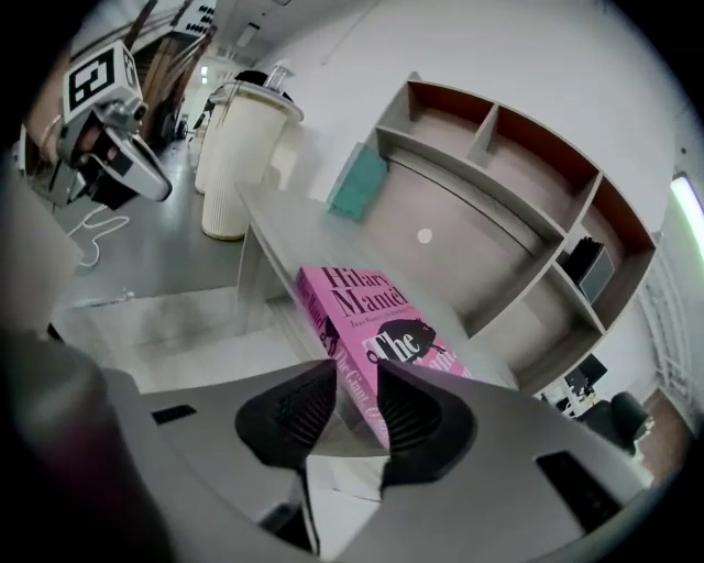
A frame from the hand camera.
Operator: Of the two, the pink book and the spot at pixel (413, 260), which one is farther back? Reply in plain English.
Robot: Comparing the pink book with the spot at pixel (413, 260), the object at greater depth is the spot at pixel (413, 260).
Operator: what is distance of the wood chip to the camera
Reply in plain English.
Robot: I don't see any wood chip in this image.
